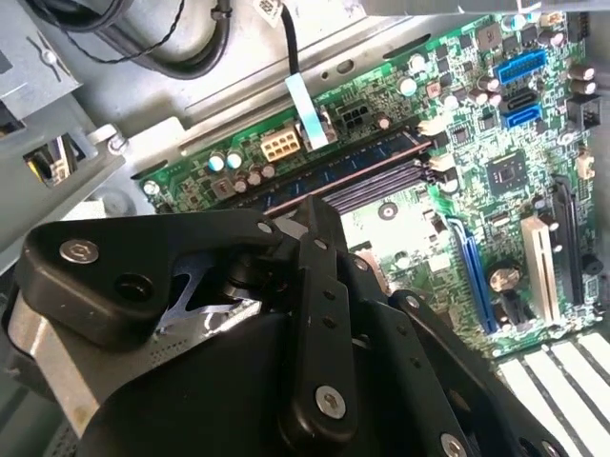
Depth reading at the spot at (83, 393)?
6.0 centimeters.
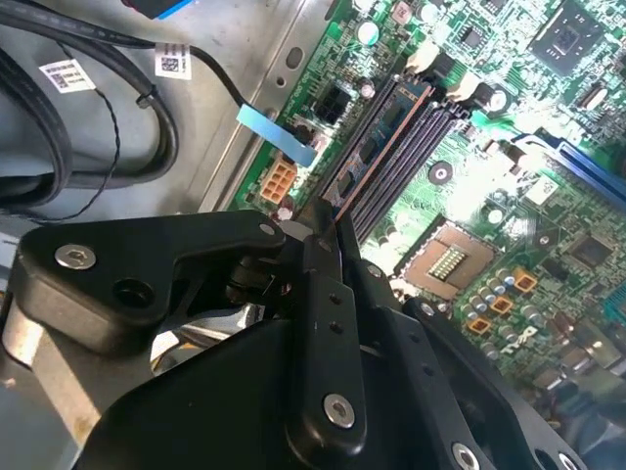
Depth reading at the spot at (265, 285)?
10.9 centimeters.
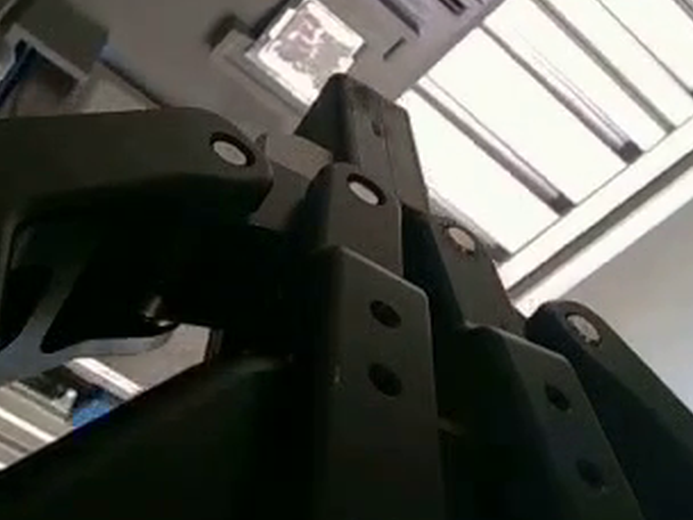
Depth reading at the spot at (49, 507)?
6.6 centimeters.
